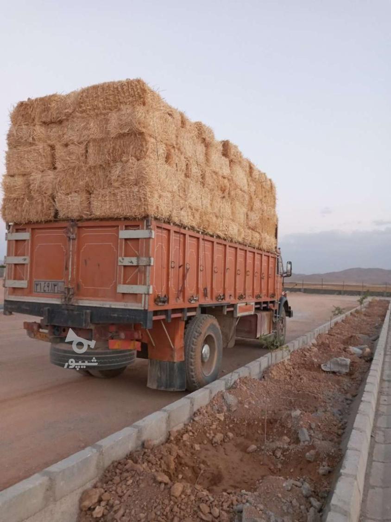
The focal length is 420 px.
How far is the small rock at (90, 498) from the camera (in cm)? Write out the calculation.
Edge pixels: (94, 488), (84, 511)
Physical size ≈ 20.7 cm
Size in pixels = √((94 − 84)² + (511 − 488)²) = 25 px
Depth = focal length × physical size / size in pixels = 420 × 20.7 / 25 = 347.8 cm
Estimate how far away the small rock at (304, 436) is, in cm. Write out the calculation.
Edge pixels: (300, 427), (306, 444)
Physical size ≈ 21.3 cm
Size in pixels = √((306 − 300)² + (444 − 427)²) = 18 px
Depth = focal length × physical size / size in pixels = 420 × 21.3 / 18 = 497.0 cm
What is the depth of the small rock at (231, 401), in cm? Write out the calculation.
Edge pixels: (224, 392), (236, 409)
Physical size ≈ 30.3 cm
Size in pixels = √((236 − 224)² + (409 − 392)²) = 21 px
Depth = focal length × physical size / size in pixels = 420 × 30.3 / 21 = 606.0 cm
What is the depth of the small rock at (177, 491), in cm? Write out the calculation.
Edge pixels: (177, 482), (177, 497)
Physical size ≈ 13.1 cm
Size in pixels = 497 − 482 = 15 px
Depth = focal length × physical size / size in pixels = 420 × 13.1 / 15 = 366.8 cm
